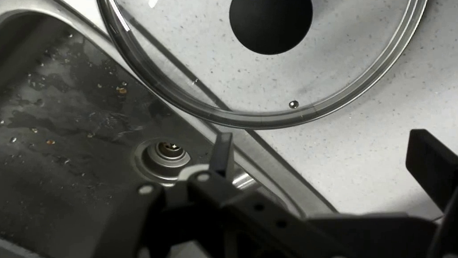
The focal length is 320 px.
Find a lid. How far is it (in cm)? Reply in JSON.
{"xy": [259, 34], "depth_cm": 23.3}
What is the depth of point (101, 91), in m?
0.48
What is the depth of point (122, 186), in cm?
59.5
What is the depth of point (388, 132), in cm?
38.0
